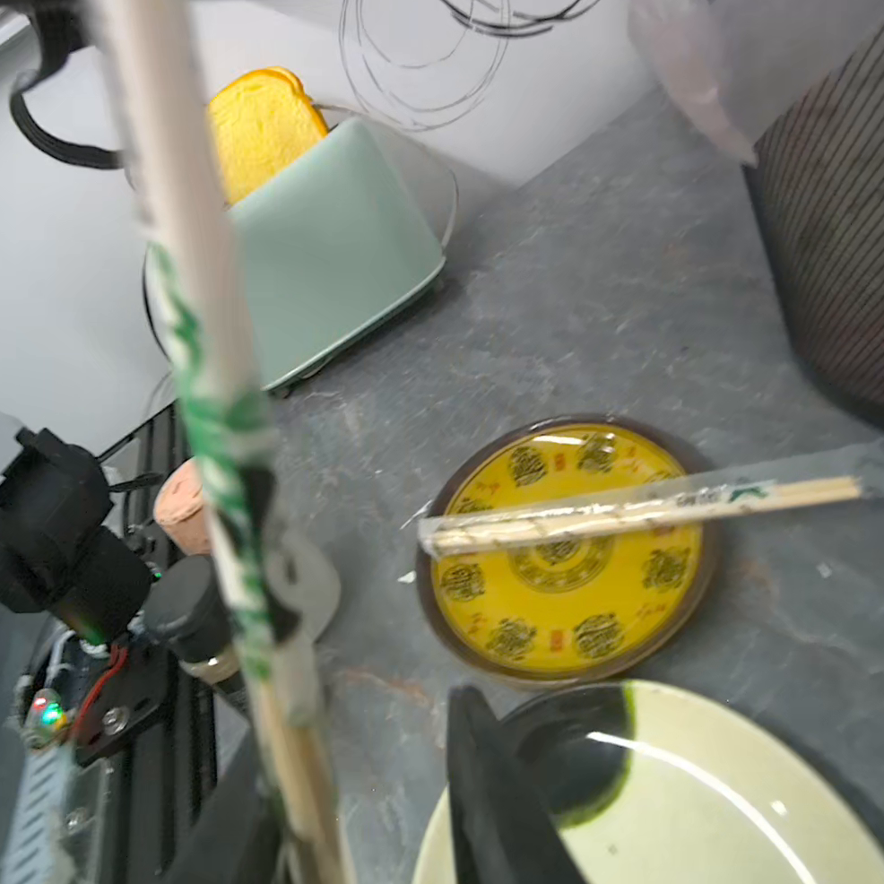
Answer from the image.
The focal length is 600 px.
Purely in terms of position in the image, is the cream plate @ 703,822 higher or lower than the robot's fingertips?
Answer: The cream plate @ 703,822 is lower in the image.
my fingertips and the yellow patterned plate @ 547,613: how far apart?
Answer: 216 millimetres away.
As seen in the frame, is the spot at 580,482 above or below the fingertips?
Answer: The spot at 580,482 appears above the fingertips in the frame.
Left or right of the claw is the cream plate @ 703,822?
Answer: I'm going with right.
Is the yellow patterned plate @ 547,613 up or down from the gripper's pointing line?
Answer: You'd move down.
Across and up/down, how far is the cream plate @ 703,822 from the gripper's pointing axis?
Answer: Go 111 millimetres to the right and 128 millimetres down.
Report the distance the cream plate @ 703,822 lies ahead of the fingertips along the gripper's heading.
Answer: 57 millimetres along the approach axis.
